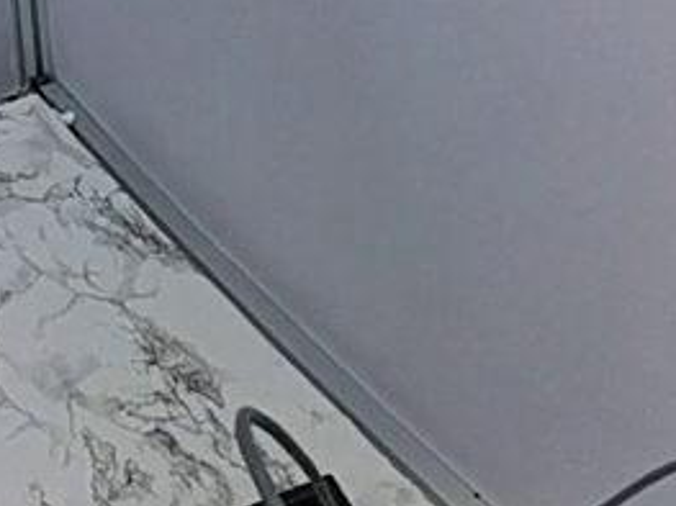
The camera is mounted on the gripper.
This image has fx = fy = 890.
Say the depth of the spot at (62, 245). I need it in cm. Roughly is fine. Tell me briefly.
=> Relative to the camera, the spot at (62, 245) sits at a depth of 73 cm.
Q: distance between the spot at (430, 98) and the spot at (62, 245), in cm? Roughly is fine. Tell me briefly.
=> The distance separating the spot at (430, 98) and the spot at (62, 245) is roughly 38 cm.
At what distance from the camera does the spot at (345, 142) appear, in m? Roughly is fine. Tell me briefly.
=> The spot at (345, 142) sits 0.57 m from the camera.
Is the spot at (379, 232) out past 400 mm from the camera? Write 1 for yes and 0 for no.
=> 1
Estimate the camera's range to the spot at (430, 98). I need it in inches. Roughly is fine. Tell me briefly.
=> In this image, the depth of the spot at (430, 98) is roughly 19 in.
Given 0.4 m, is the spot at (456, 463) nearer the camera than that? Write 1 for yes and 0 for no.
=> 0
